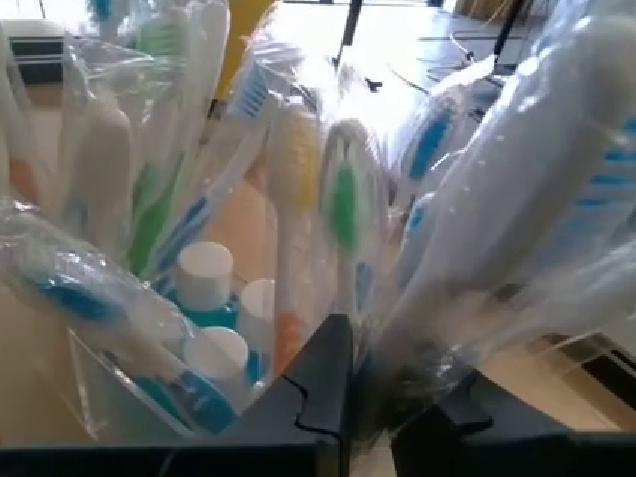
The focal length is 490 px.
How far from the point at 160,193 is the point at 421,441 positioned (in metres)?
0.14

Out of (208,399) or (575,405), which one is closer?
(208,399)

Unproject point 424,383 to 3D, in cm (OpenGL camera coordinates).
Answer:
(1.6, -2.2, -7.3)

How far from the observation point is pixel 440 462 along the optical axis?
0.06m

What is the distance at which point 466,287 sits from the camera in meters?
0.07

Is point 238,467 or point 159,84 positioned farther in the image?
point 159,84

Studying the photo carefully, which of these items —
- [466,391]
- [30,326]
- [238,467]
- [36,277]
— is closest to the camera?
[238,467]

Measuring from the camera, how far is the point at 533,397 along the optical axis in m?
0.30

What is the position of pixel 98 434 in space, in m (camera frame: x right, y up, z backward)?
(-0.104, -0.093, -0.227)

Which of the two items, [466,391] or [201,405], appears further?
[201,405]

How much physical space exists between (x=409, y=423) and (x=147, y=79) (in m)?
0.14

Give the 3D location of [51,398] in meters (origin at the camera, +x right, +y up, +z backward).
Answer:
(-0.132, -0.080, -0.239)

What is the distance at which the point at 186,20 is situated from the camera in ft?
0.56

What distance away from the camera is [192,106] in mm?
180

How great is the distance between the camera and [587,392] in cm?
31.9

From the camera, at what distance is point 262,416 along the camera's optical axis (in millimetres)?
62

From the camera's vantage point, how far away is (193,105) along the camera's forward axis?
18.1 cm

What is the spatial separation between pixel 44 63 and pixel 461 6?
4818 millimetres

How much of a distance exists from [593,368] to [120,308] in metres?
0.33

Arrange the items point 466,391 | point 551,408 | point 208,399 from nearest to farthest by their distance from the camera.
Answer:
point 466,391 → point 208,399 → point 551,408

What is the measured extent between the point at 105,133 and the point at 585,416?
1.034 ft

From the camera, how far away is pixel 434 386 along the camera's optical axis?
0.07 meters
